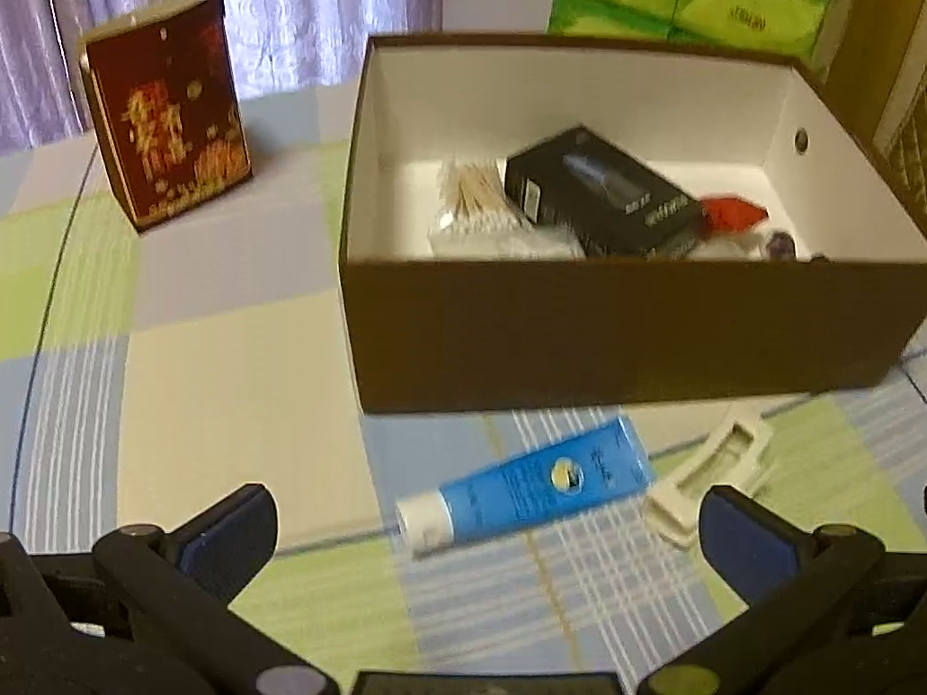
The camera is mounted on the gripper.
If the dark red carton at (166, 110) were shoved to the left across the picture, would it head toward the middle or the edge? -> the edge
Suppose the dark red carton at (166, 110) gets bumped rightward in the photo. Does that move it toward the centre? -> yes
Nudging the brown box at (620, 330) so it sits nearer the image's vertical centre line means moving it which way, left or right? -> left
